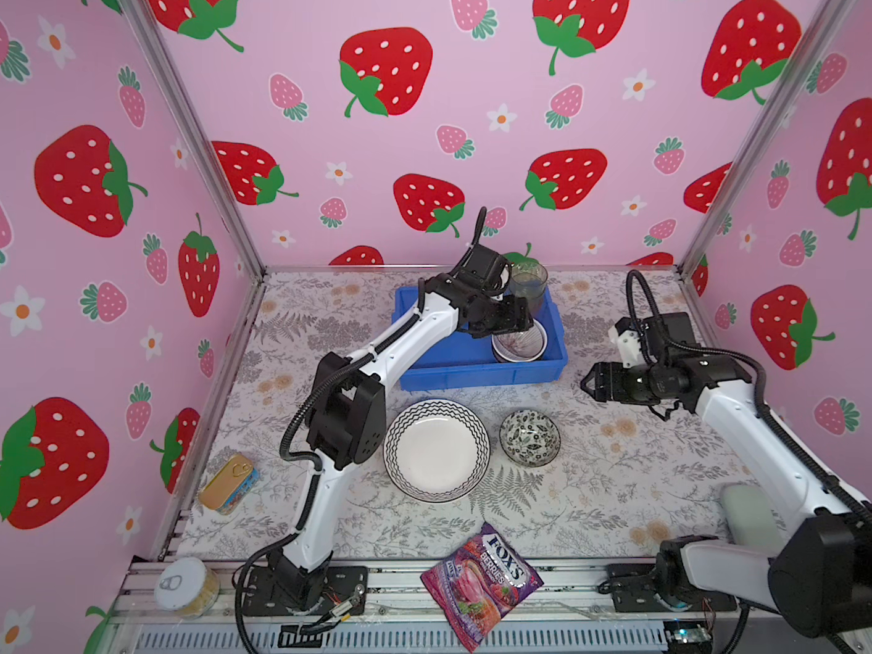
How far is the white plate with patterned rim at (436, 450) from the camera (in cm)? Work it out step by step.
Physical size ≈ 20.1 cm
Edge pixels: (436, 398), (436, 502)
Size in the image = 502 − 398 = 104 px
Focal length ≈ 450 px
Depth = focal length × physical size / size in the image = 450 × 20.1 / 104 = 87.0 cm
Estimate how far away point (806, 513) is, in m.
0.430
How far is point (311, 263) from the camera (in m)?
1.281
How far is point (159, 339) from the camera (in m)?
0.861
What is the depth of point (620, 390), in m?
0.744
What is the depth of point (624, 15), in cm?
81.0
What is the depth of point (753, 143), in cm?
96.9
